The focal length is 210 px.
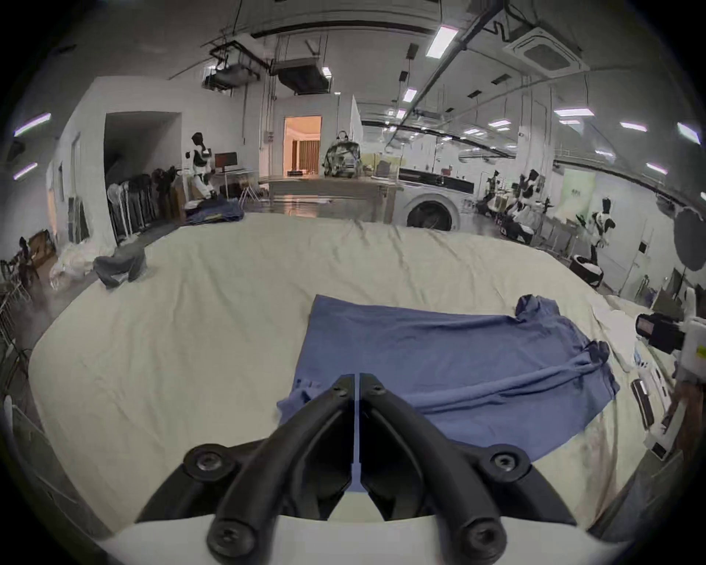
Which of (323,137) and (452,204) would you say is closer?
(452,204)

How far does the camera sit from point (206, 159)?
8.228 feet

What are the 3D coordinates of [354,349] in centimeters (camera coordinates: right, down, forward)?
(0.2, 9.8, 29.8)

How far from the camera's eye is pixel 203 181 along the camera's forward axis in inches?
103.68

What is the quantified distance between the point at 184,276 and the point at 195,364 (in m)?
0.279

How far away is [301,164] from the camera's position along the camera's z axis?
558.3 centimetres

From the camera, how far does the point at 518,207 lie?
3308mm

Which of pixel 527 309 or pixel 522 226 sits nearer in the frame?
pixel 527 309

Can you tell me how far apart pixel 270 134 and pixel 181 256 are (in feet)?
20.855

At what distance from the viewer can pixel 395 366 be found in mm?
278

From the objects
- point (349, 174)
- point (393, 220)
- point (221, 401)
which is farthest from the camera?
point (393, 220)

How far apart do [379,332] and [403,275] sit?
0.210 metres

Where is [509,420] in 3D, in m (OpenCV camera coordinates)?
(0.217, 0.192, 0.195)

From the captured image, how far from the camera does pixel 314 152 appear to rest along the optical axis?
5.353m

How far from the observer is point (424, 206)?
4.521 ft

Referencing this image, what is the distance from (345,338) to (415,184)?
4.280 feet

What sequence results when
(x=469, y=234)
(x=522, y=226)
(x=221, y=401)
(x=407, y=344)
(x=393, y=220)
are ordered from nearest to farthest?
(x=221, y=401) → (x=407, y=344) → (x=469, y=234) → (x=393, y=220) → (x=522, y=226)

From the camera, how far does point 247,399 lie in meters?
0.208

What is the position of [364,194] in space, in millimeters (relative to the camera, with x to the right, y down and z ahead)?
(75, -585, 1296)

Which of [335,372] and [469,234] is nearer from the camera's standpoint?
[335,372]

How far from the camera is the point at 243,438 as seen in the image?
0.167 metres

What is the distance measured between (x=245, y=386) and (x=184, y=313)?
20.5 cm

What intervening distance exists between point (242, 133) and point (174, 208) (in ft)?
9.609
